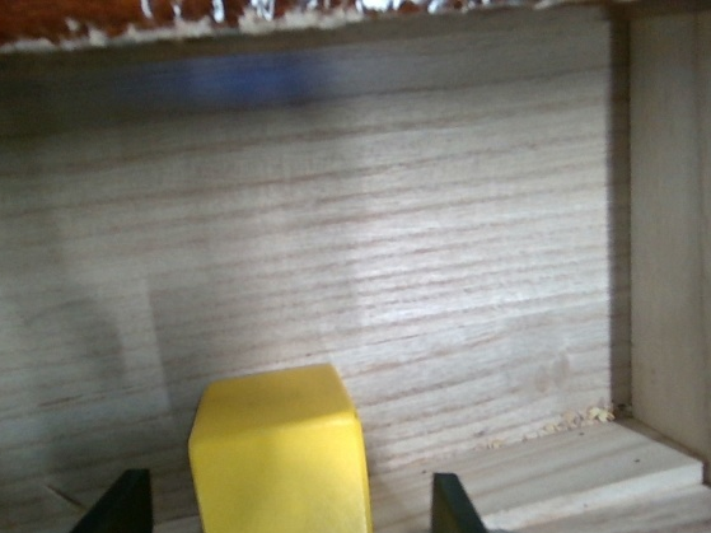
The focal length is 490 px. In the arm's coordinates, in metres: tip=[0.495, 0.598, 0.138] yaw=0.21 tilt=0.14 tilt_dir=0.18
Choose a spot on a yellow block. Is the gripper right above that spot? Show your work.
Yellow block: at (281, 473)
Spot straight below the gripper: (296, 486)
Error right in the image ≈ -0.006 m
Error up in the image ≈ 0.016 m
Image right, in the arm's axes = (cos(yaw), sin(yaw)) = (cos(0.21), sin(0.21)) = (0.978, 0.208)
Image up, in the arm's axes = (-sin(yaw), cos(yaw)) = (-0.208, 0.978)
Move = error right * image right + error up * image up = -0.006 * (0.978, 0.208) + 0.016 * (-0.208, 0.978) = (-0.009, 0.014) m
Target = tip + move = (0.495, 0.598) + (-0.009, 0.014) = (0.486, 0.612) m
Length of the move = sqrt((-0.009)^2 + 0.014^2) = 0.017 m
Lined up (within 0.02 m)? 0.017 < 0.02, so yes
